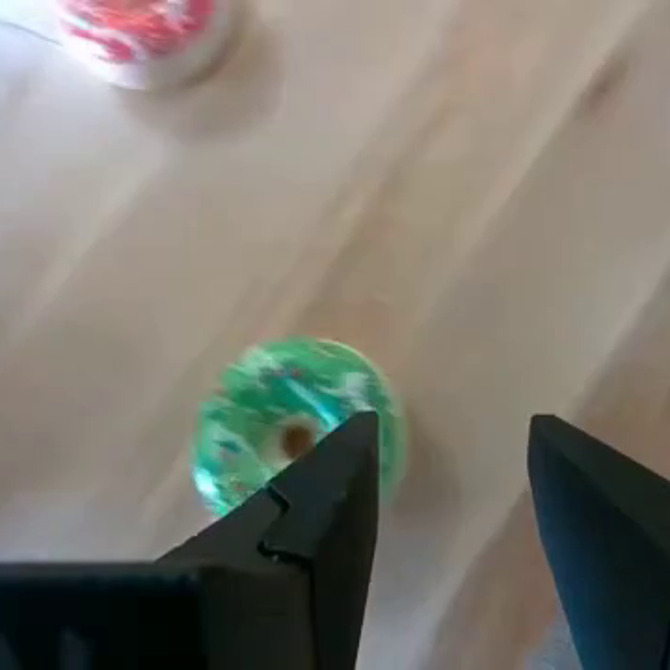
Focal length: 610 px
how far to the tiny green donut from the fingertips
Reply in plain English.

Distance is 5cm.

